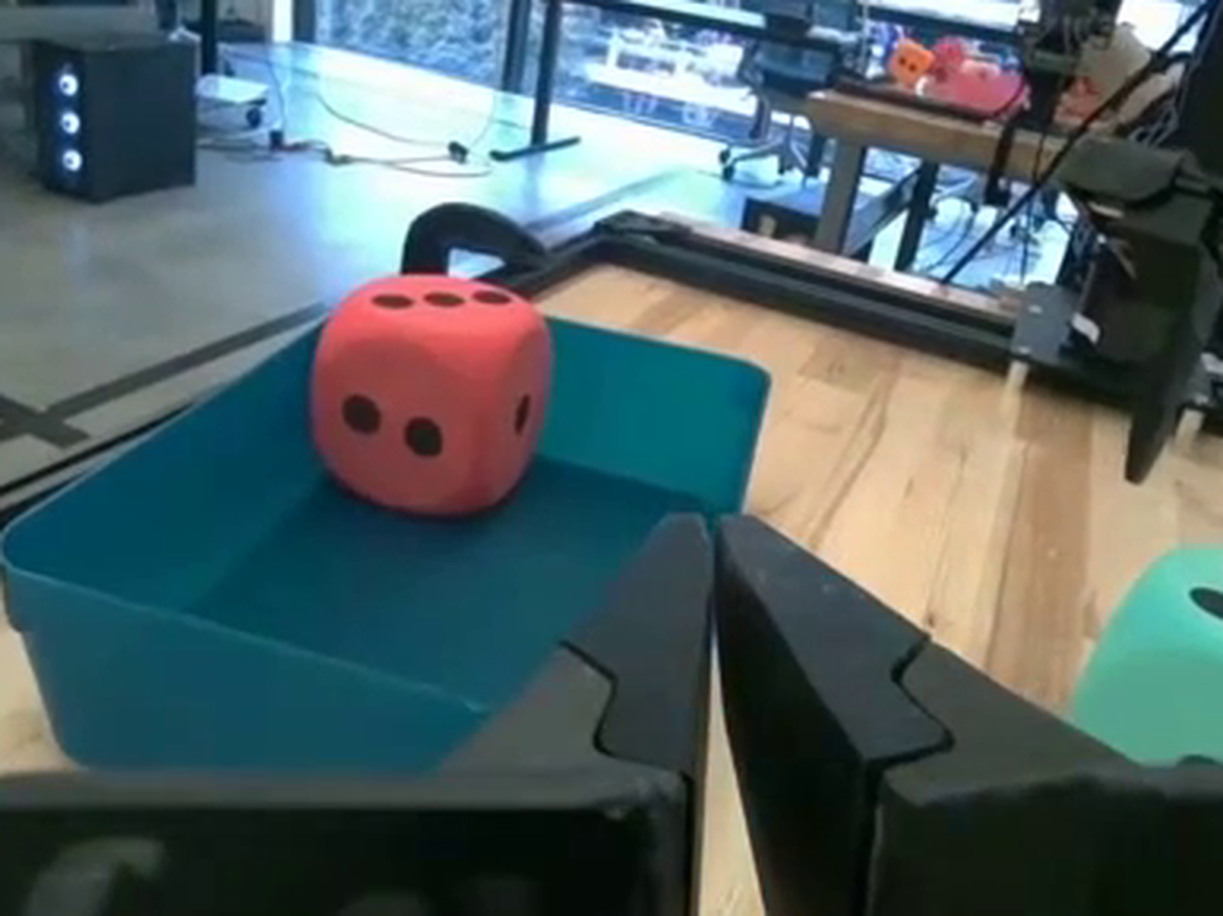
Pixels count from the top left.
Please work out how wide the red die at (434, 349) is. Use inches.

I'd estimate 3.8 in.

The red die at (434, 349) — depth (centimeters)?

39.2 cm or so.

